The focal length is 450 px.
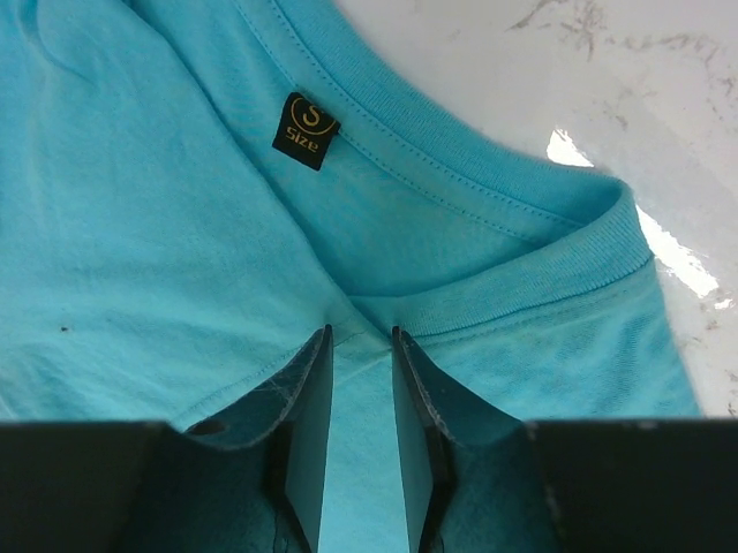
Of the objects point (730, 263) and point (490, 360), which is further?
point (490, 360)

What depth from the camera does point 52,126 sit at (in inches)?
5.84

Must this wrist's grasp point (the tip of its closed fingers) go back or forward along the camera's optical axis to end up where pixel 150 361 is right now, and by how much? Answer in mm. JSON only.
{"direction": "forward", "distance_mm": 35}

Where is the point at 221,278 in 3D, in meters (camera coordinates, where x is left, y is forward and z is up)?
(0.051, 0.159, 0.000)

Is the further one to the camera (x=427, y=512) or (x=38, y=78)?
(x=38, y=78)

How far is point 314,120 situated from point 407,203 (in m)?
0.036

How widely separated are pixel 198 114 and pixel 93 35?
38mm

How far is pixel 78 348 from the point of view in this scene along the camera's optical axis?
7.57 inches

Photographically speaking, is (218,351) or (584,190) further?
(218,351)

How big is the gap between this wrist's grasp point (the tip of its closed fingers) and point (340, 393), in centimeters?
3.2

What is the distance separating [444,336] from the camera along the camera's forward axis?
0.491ft

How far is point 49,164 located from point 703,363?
8.76 inches

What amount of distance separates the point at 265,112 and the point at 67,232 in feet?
0.309

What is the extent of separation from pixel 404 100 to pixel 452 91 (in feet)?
0.044

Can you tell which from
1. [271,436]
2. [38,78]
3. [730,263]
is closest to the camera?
[271,436]

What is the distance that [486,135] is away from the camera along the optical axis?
0.406ft

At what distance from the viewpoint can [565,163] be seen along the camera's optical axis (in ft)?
0.398

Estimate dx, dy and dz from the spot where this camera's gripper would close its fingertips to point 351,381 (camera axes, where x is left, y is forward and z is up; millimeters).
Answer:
(4, 17, -18)

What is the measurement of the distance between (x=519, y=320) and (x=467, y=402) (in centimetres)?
6.2

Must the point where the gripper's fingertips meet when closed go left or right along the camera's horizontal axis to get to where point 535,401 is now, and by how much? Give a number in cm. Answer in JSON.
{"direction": "right", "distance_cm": 5.9}

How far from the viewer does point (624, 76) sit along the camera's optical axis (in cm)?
11.1

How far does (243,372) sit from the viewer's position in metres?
0.175

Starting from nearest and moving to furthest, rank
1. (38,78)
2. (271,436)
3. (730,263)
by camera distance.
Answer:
(271,436)
(730,263)
(38,78)

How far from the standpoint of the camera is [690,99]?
0.358 feet

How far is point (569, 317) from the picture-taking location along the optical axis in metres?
0.136

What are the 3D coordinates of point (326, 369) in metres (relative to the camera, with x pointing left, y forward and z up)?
(0.011, 0.123, -0.025)

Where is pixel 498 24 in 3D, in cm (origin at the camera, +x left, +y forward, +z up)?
(-3.3, 11.3, 6.4)
